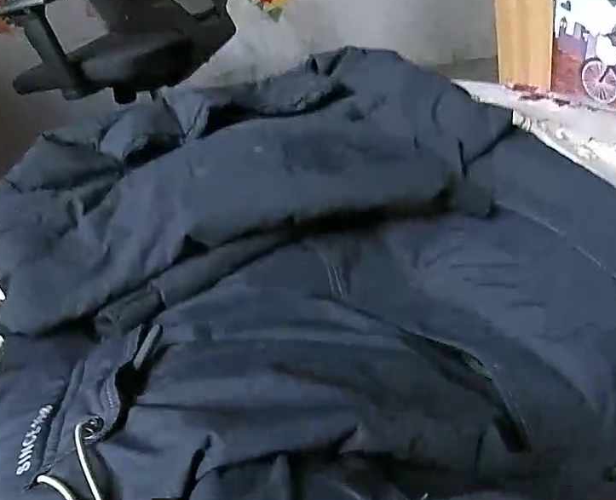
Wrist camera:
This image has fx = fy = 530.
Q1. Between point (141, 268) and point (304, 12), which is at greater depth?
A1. point (304, 12)

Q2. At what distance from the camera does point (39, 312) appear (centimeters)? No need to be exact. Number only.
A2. 32

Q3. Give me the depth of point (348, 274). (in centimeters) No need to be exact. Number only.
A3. 32

